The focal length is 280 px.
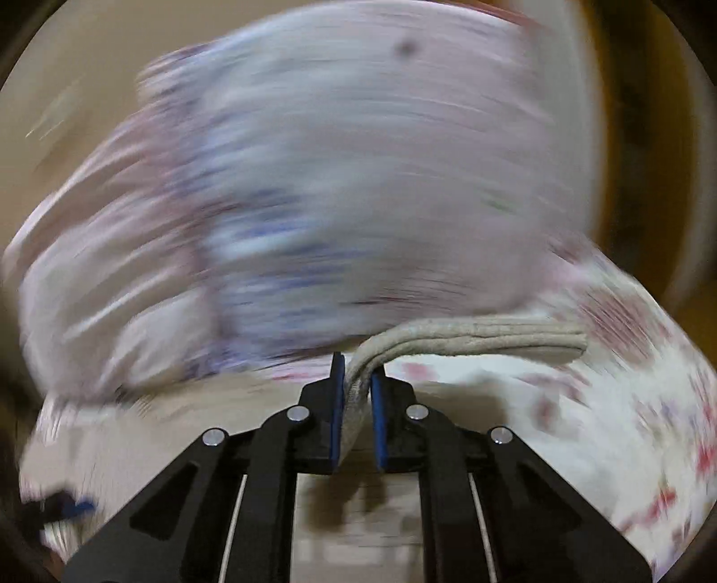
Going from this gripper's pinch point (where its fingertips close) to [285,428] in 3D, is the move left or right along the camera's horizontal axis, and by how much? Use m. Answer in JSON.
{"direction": "left", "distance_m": 0.022}

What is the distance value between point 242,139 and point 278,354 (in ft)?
0.766

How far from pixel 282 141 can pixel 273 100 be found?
0.153 ft

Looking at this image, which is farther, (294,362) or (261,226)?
(294,362)

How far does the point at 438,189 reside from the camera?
9.19 inches

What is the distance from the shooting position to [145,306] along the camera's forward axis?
246 mm

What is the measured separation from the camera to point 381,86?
0.199 meters

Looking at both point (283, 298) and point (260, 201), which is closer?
point (260, 201)

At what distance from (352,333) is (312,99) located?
9.71 inches

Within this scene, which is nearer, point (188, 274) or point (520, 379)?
point (520, 379)

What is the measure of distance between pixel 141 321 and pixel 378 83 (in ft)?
1.145

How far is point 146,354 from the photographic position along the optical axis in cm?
24.5

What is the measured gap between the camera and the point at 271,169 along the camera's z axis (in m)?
0.225

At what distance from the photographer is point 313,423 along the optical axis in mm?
77

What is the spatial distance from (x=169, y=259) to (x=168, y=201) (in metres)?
0.066

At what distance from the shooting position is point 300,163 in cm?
22.3

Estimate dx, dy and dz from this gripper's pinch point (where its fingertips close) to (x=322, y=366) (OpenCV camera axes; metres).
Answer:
(-0.037, 0.038, 0.146)

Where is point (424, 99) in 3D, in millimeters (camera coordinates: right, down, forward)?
(62, -179, 204)

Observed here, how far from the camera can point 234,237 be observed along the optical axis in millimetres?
256

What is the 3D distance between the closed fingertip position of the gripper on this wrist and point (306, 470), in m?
0.067

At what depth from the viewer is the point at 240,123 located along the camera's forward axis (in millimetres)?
212

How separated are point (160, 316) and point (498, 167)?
0.391m

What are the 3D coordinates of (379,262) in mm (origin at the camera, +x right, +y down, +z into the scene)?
(22, -31, 266)

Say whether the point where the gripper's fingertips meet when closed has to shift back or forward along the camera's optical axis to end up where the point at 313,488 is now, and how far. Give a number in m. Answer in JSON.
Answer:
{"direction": "forward", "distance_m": 0.041}

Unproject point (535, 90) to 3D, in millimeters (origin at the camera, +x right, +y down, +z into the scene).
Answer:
(233, -265, 227)
